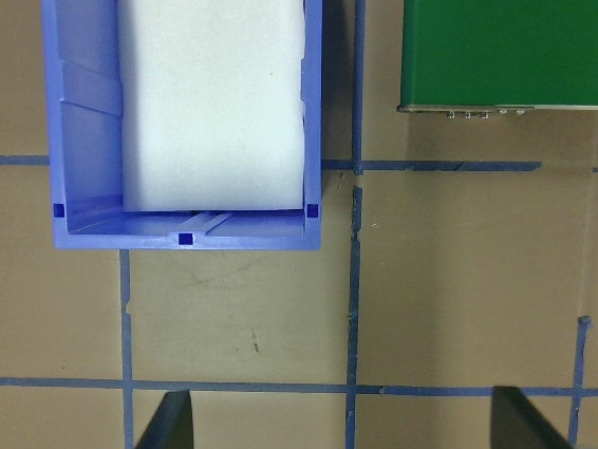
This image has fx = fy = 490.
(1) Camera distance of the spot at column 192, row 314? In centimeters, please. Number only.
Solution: 48.3
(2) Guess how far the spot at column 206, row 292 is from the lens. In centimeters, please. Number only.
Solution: 48.0
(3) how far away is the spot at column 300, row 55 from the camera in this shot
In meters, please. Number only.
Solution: 0.434
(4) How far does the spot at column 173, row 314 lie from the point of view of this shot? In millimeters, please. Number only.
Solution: 484
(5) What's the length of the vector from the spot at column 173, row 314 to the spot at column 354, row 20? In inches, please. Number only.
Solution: 12.9
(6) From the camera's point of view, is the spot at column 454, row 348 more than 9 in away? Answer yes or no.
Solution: Yes.
